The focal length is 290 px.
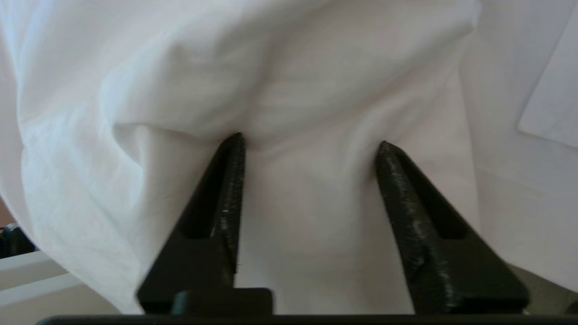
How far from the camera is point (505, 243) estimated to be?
173 mm

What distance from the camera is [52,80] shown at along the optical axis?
169 millimetres

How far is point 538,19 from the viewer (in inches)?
5.44

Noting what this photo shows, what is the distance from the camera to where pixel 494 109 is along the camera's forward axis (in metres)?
0.156

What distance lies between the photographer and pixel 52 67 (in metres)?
0.166

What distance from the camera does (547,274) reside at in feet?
0.554

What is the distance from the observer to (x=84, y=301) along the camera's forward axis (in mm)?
411

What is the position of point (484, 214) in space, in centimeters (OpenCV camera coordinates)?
(11.8, 3.1, 17.5)

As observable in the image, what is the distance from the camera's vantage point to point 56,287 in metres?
0.393

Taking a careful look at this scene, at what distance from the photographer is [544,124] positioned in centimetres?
14.7
